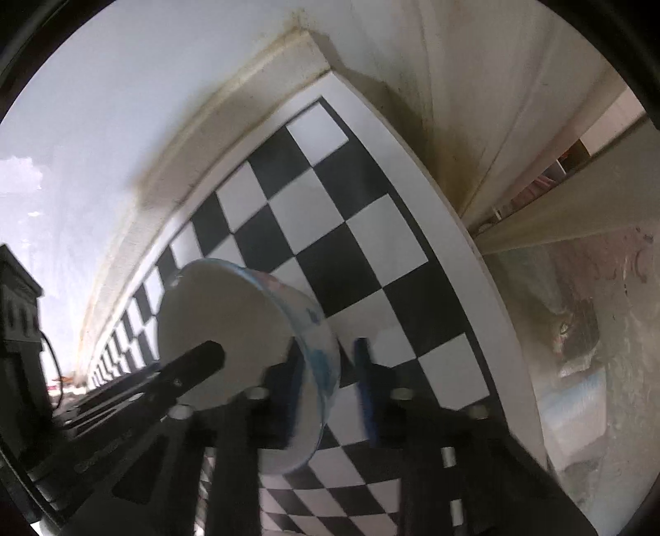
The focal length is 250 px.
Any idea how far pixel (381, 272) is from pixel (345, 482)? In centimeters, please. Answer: Just about 18.6 cm.
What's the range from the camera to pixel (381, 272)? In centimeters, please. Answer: Looks like 15.5 cm.
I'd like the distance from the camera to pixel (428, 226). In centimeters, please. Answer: Its depth is about 14.3 cm.
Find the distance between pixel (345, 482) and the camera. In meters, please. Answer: Looks like 0.175 m.
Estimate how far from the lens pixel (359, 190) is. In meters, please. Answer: 0.156 m, roughly.
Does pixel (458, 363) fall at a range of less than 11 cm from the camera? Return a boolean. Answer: False
